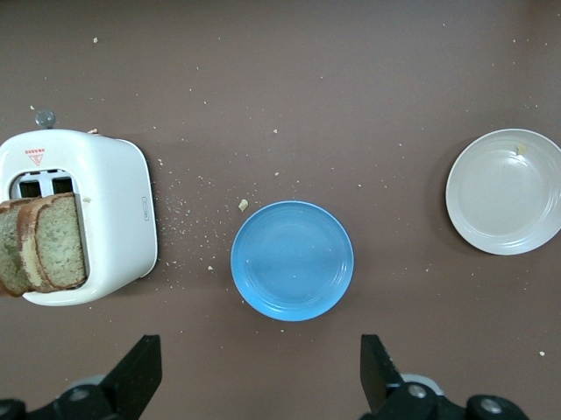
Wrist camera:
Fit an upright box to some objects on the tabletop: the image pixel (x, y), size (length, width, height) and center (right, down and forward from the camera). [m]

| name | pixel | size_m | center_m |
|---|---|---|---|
| blue plate | [291, 261] | [0.193, 0.193, 0.019] | [0.019, 0.084, 0.559] |

